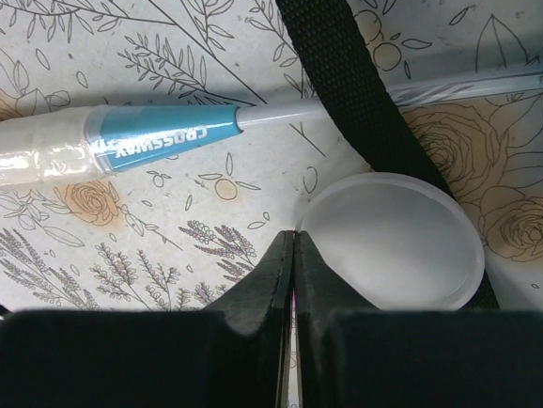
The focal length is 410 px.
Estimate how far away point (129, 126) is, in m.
0.129
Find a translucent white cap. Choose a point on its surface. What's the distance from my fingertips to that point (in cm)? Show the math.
Where the fingertips would meet: pixel (293, 237), depth ~ 14.9 cm
Translucent white cap: pixel (393, 231), depth ~ 13.9 cm
Ahead = object depth - fingertip depth = 13.9 - 14.9 = -1.0 cm
Right of the fingertips ~ 3.4 cm
Down from the fingertips ~ -0.3 cm
Total distance = sqrt(ahead**2 + right**2 + down**2) = sqrt((-1.0)**2 + 3.4**2 + (-0.3)**2) = 3.6 cm
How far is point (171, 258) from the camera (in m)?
0.182
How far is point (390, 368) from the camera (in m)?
0.031
